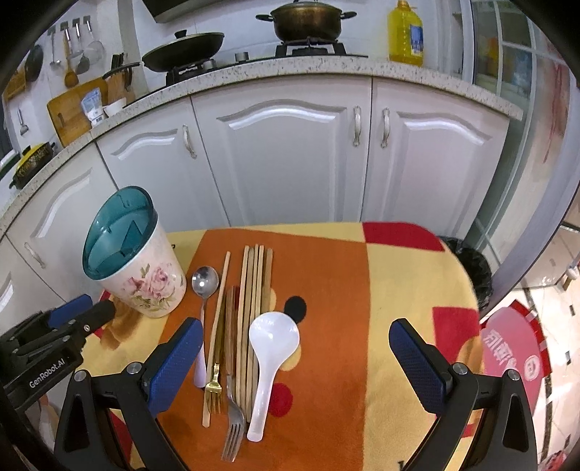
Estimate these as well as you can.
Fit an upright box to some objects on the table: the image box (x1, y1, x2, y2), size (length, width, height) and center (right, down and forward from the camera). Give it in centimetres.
white spoon: [247, 312, 299, 442]; [14.0, 4.9, 1.9]; [-1.8, 13.8, 18.7] cm

